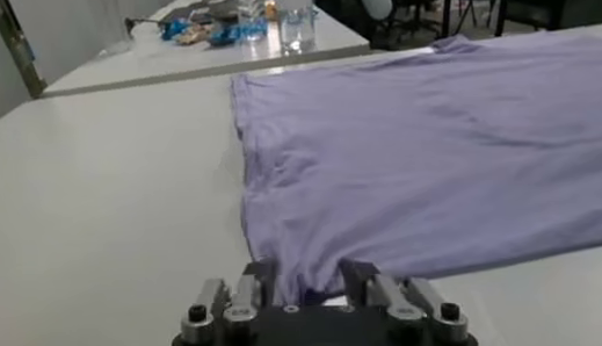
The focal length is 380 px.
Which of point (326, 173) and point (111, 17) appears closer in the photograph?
point (326, 173)

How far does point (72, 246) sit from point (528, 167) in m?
0.352

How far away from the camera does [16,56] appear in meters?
0.683

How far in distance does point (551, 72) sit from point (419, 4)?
363.1cm

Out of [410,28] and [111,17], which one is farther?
[410,28]

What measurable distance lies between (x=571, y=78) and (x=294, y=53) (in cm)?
40.9

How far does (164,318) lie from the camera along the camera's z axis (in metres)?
0.212

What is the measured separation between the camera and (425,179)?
11.87 inches

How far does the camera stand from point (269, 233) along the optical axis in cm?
25.3

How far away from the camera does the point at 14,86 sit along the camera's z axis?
72.6 cm

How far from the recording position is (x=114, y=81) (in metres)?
0.658

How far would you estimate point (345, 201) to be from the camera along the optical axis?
0.922 ft

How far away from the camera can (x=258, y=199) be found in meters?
0.287

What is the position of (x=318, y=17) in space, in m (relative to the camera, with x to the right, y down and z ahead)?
(0.043, -0.387, 0.964)

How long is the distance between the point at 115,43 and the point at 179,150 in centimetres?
63.5

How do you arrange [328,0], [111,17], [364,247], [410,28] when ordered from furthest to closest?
1. [410,28]
2. [328,0]
3. [111,17]
4. [364,247]

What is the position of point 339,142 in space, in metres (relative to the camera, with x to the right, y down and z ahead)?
(0.036, -0.029, 0.365)

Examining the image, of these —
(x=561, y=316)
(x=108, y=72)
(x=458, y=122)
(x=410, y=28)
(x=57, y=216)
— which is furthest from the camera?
(x=410, y=28)

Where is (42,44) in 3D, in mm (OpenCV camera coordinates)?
(-1323, -655, 1904)

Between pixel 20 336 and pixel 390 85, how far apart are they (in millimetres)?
437

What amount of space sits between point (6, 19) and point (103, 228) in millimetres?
583

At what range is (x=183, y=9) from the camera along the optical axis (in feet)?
4.477

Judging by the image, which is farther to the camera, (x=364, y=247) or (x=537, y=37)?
(x=537, y=37)
